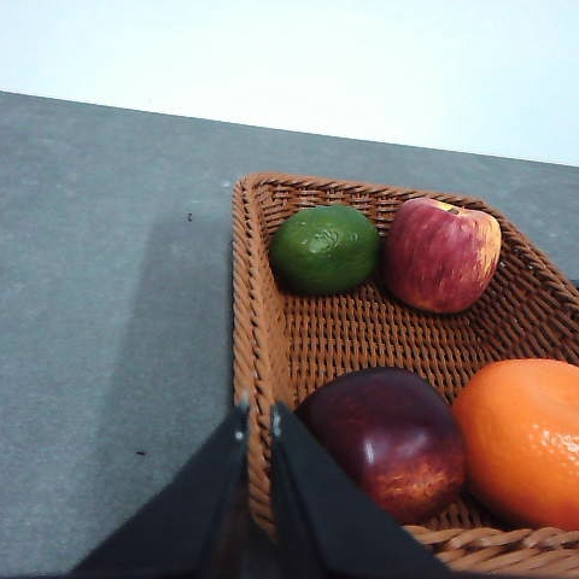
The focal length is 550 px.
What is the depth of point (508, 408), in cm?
22.0
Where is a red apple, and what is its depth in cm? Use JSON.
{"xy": [440, 258], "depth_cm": 33.2}
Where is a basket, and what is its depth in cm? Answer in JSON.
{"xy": [293, 340], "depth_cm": 32.4}
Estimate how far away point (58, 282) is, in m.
0.360
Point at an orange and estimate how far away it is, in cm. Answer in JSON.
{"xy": [548, 431], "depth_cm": 20.8}
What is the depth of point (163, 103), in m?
0.697
